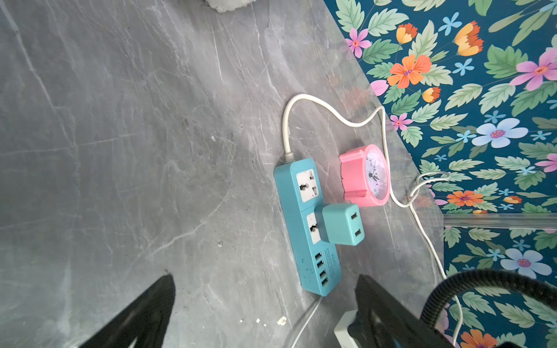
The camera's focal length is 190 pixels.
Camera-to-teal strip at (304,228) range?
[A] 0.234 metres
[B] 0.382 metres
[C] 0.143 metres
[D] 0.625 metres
A
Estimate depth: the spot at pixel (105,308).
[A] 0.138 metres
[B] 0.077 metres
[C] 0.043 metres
A
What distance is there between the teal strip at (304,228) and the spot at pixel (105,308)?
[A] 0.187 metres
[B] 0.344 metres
A
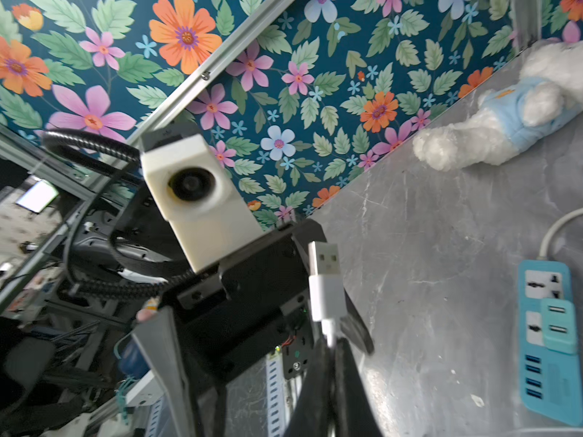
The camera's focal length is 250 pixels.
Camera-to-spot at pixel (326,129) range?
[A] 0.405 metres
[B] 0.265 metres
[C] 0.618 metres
C
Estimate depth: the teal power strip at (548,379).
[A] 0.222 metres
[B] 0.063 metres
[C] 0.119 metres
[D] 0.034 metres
A
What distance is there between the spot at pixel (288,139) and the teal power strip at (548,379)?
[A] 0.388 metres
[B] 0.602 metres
B
